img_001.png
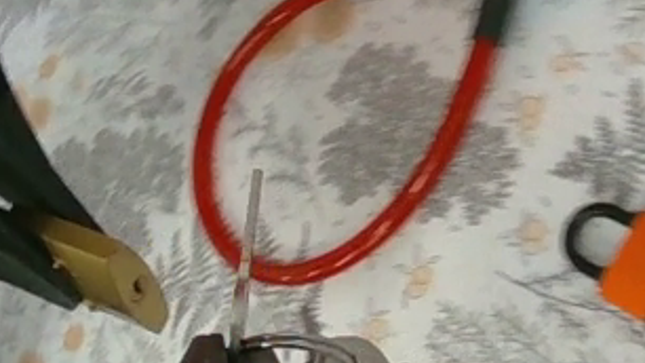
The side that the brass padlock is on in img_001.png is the left.
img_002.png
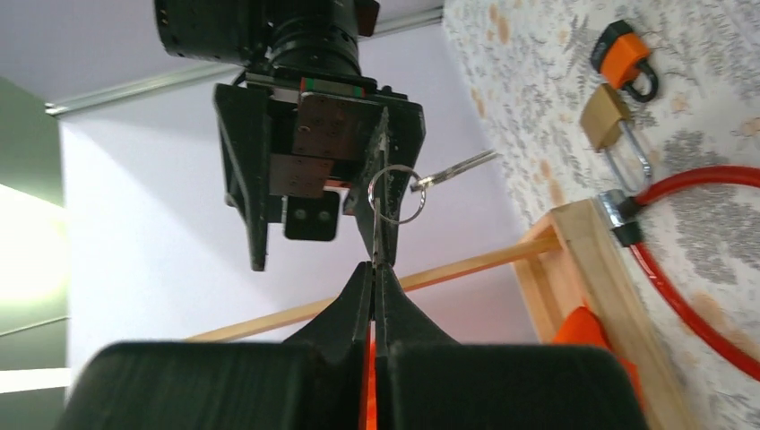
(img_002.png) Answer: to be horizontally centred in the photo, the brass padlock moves left.
